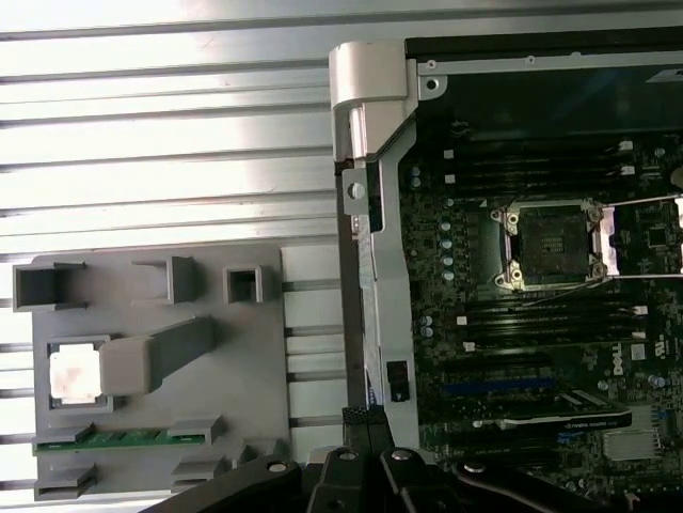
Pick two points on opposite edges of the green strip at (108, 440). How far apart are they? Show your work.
Physical span ≈ 13.3 cm
Edge pixels: (38, 444), (202, 435)
Span in the image = √((202 − 38)² + (444 − 435)²) = 164 px
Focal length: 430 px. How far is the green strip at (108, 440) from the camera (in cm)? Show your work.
Depth = focal length × physical span ÷ span in the image = 430 × 13.3 ÷ 164 = 34.9 cm
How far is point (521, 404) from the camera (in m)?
0.303
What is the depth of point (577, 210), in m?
0.354
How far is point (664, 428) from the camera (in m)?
0.353
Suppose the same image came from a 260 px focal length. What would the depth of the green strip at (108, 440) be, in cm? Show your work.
Depth = focal length × physical span ÷ span in the image = 260 × 13.3 ÷ 164 = 21.1 cm
